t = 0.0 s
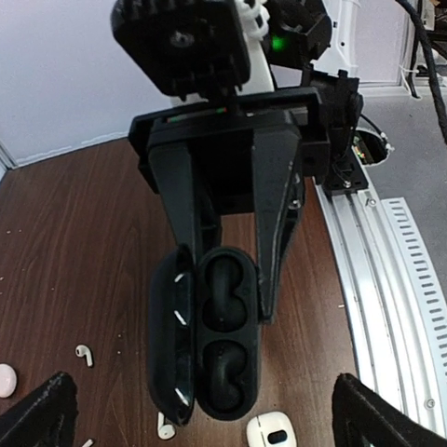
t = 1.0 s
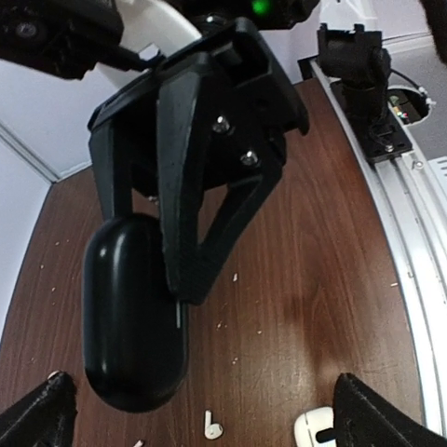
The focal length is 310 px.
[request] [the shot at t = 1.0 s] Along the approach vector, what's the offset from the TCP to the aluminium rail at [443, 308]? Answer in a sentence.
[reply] The remaining forward travel before the fingers are even with the aluminium rail at [443, 308] is 126 millimetres.
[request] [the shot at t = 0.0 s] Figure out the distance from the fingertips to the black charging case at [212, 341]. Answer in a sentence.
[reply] The distance from the fingertips to the black charging case at [212, 341] is 20 millimetres.
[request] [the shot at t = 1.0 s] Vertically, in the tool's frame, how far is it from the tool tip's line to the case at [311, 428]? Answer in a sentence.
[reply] Seen from the wrist camera, the case at [311, 428] sits off the gripper axis vertically, at 163 millimetres down.
